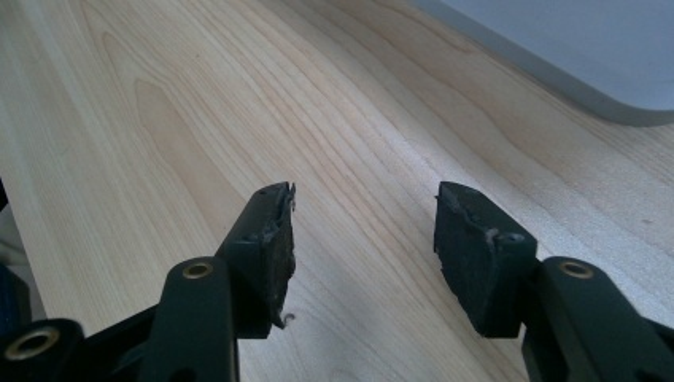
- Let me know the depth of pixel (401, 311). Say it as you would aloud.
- One hundred thirty-one millimetres.
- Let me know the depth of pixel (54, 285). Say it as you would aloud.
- Two hundred three millimetres.
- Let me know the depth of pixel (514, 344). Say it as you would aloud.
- One hundred sixteen millimetres.
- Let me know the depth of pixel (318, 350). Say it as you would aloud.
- One hundred thirty-nine millimetres.
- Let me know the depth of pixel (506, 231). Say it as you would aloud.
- Seventy-two millimetres.
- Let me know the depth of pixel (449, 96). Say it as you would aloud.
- One hundred forty-three millimetres.
